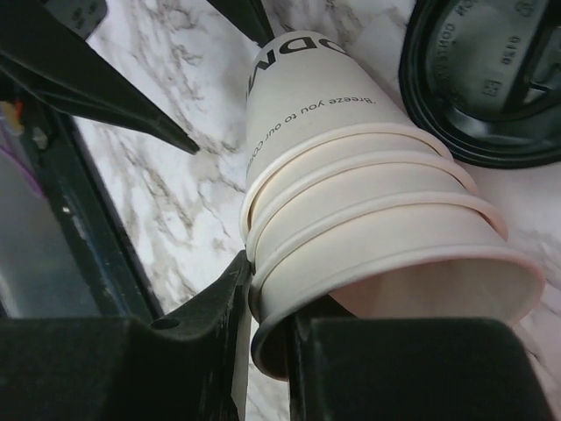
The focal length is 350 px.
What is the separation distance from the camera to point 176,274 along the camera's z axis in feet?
1.246

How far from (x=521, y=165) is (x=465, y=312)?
6.6 cm

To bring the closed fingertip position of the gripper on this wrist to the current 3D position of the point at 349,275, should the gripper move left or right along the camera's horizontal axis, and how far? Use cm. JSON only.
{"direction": "right", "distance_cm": 2.2}

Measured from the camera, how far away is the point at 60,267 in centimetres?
54.9

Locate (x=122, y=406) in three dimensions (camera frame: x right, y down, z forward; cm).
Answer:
(-1.6, 1.9, 3.4)

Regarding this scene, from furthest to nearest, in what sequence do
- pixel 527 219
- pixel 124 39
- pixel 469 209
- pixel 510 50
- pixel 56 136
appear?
1. pixel 56 136
2. pixel 124 39
3. pixel 527 219
4. pixel 510 50
5. pixel 469 209

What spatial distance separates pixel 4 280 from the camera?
2.417ft

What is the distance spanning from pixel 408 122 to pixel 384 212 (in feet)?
0.148

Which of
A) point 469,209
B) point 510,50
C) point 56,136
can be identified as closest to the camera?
point 469,209

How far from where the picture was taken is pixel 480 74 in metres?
0.150

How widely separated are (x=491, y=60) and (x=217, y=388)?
16.3 centimetres

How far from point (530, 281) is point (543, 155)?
6.3 cm

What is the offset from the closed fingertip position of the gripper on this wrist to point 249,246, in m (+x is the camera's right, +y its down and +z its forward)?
(-0.006, -0.007, -0.027)

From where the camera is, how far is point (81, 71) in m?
0.131

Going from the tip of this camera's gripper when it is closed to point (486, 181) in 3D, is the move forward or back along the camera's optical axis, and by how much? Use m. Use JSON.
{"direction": "forward", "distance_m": 0.041}

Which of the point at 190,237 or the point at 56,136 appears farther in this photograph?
the point at 56,136

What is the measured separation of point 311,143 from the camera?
11.2 cm

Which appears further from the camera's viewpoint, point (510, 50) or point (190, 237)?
point (190, 237)

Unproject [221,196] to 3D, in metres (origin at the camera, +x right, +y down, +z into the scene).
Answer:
(-0.055, -0.014, 0.309)

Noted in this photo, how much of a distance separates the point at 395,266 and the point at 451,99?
0.116 metres

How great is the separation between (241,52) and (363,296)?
202mm

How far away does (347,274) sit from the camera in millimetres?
82

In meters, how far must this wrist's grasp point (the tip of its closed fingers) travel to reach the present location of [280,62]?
0.093

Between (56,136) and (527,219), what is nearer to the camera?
(527,219)

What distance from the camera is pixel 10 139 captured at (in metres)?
0.522

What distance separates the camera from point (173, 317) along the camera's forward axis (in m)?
0.078

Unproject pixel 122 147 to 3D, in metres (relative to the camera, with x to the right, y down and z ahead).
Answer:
(-0.175, -0.070, 0.373)
